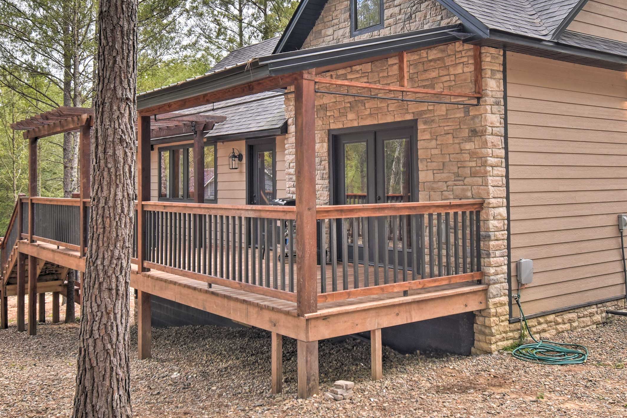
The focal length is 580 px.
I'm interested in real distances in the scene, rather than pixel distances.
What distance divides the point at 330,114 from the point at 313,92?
3.85 m

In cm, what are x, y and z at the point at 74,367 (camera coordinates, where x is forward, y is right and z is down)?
(930, -381, 251)

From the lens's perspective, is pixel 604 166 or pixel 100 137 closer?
pixel 100 137

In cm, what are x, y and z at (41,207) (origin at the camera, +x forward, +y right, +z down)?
(1199, -572, -5)

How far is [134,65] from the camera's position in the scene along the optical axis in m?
4.82

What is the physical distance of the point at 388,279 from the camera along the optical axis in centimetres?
699

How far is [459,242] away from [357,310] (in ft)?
5.88

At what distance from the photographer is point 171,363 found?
868 centimetres

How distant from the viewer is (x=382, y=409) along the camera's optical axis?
5486 mm

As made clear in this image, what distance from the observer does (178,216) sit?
7.91 m

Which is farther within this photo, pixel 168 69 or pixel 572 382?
pixel 168 69

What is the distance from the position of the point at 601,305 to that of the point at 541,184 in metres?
2.21

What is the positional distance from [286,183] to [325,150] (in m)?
2.42

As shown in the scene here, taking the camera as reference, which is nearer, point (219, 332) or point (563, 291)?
point (563, 291)

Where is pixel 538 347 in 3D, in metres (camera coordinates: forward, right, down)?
(7.21, 2.72, 1.66)

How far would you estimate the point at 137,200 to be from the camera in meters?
9.72

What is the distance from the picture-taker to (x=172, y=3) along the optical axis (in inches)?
656

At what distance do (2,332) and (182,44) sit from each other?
11.2m

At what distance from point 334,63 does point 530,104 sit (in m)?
3.18

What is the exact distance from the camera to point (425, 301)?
6.65 meters

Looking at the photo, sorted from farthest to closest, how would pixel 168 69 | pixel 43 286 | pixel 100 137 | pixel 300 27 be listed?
pixel 168 69
pixel 43 286
pixel 300 27
pixel 100 137

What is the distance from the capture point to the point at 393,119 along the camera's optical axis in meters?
8.31

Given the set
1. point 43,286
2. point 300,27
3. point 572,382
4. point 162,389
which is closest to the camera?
point 572,382
